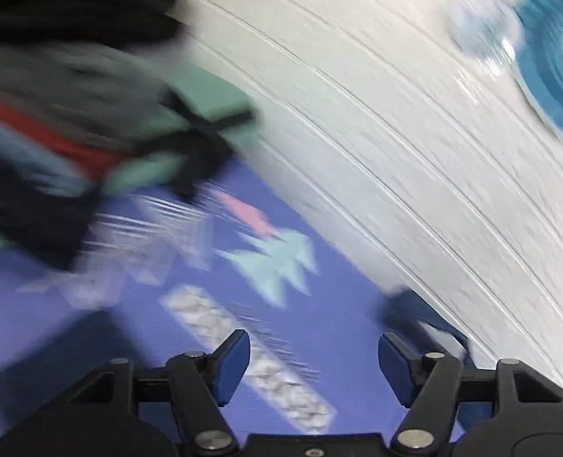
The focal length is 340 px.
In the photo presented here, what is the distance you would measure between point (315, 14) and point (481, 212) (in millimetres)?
408

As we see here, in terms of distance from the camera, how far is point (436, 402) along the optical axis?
0.066 meters

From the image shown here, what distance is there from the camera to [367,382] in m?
0.316

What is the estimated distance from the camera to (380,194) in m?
0.512

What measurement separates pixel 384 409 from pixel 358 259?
286mm

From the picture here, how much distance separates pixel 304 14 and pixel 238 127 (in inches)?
9.38

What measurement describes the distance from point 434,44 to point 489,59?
0.281 feet

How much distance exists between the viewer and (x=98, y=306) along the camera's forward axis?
21.3 centimetres

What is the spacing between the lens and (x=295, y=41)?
50.4cm

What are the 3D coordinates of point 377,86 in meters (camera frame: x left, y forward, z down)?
(-0.139, 0.472, -0.215)

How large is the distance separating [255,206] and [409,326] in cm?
25.2

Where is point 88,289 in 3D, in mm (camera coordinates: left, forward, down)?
(140, 218, 41)

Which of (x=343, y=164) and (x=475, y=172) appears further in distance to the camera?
(x=343, y=164)

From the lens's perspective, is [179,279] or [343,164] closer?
[179,279]

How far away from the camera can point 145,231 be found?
0.964 feet

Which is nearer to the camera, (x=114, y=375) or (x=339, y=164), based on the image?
(x=114, y=375)

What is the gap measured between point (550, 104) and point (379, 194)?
313mm

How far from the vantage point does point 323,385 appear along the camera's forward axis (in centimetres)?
28.1

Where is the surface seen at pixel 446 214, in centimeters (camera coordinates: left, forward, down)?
(-24.7, 47.7, -2.4)

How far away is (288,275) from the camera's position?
1.235 ft

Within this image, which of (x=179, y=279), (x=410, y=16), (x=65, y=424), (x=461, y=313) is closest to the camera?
(x=65, y=424)

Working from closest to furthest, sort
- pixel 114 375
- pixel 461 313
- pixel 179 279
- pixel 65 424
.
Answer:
pixel 65 424 < pixel 114 375 < pixel 179 279 < pixel 461 313

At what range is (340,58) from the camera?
482 millimetres
